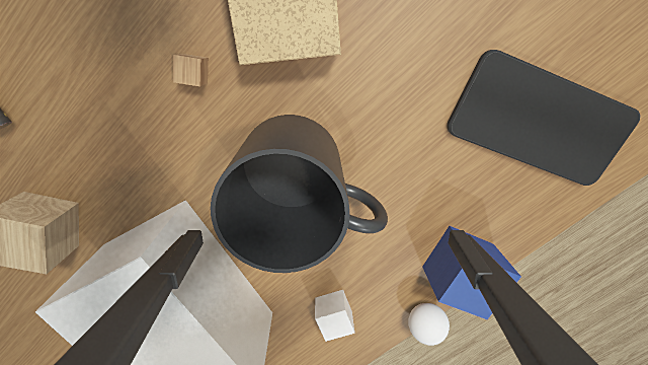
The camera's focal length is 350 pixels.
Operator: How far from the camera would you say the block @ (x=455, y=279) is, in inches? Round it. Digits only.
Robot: 12
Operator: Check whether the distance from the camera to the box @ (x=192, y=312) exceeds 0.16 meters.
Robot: Yes
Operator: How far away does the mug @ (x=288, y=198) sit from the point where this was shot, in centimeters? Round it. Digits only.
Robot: 32
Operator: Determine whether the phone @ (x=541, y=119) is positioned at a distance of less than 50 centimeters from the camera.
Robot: Yes
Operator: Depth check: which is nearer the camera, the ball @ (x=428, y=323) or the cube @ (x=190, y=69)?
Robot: cube
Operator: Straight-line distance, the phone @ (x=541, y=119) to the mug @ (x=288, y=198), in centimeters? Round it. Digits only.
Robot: 22
